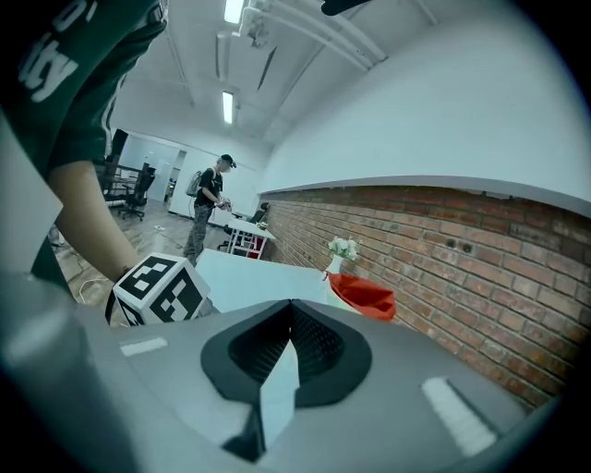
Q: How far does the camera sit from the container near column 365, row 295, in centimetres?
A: I'd estimate 37.3 centimetres.
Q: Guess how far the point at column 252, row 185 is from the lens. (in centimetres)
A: I'd say 394.0 centimetres.
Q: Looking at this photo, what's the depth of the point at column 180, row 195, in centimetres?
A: 334.1 centimetres.
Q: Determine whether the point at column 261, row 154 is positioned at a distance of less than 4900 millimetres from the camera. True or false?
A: True.
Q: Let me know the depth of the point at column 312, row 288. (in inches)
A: Roughly 28.3 inches from the viewpoint.
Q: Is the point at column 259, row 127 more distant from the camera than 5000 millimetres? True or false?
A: False.
